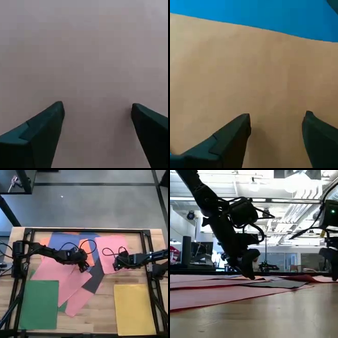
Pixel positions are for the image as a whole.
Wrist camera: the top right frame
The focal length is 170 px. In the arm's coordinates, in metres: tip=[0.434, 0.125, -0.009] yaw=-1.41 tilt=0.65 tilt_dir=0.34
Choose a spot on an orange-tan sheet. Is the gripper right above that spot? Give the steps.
Orange-tan sheet: at (246, 71)
Where the gripper would land: (274, 123)
Offset right in the image ~ -0.021 m
Offset up in the image ~ 0.040 m
Image right, in the arm's axes = (cos(yaw), sin(yaw)) = (cos(-1.41), sin(-1.41)) = (0.160, -0.987)
Image up, in the arm's axes = (-sin(yaw), cos(yaw)) = (0.987, 0.160)
Move = offset right * image right + offset up * image up = -0.021 * (0.160, -0.987) + 0.040 * (0.987, 0.160) = (0.036, 0.027) m
Target = tip + move = (0.434, 0.125) + (0.036, 0.027) = (0.470, 0.152) m
Length of the move = sqrt(0.036**2 + 0.027**2) = 0.045 m
Lined up (within 0.02 m)? 0.045 >= 0.02, so no
